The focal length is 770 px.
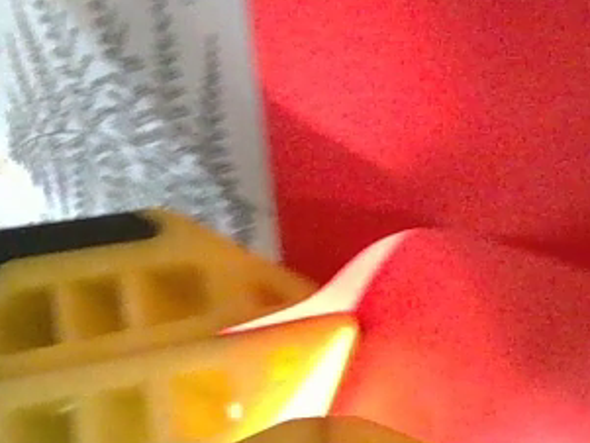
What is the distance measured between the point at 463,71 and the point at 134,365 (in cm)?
6.5

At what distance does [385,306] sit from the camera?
0.13m

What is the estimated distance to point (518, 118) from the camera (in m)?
0.10

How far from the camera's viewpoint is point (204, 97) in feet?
0.53

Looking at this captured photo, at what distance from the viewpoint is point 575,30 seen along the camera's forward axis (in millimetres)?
88

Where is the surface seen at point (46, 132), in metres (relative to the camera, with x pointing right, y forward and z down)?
(-0.080, 0.246, -0.029)

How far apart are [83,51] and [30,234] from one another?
89 millimetres

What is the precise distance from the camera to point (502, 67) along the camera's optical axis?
0.10 meters

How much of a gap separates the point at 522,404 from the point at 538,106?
4.3 centimetres

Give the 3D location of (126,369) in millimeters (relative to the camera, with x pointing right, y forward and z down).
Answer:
(-25, 119, 22)

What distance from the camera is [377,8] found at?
0.11 metres

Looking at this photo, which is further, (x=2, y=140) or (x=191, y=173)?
(x=2, y=140)

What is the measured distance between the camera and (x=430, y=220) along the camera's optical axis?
11.8 cm

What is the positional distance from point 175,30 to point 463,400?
9.5 cm

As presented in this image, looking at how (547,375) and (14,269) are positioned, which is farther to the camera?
(14,269)

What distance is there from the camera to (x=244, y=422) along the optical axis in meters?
0.12

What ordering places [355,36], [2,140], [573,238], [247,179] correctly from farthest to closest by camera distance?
[2,140], [247,179], [355,36], [573,238]

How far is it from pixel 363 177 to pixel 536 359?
0.04m

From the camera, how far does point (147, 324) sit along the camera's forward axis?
4.88 inches

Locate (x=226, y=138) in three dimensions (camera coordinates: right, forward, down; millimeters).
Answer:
(-14, 158, -17)

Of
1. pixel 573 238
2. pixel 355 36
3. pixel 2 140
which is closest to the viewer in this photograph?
pixel 573 238

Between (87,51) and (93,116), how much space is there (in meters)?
0.02

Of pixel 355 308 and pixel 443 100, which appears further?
pixel 355 308
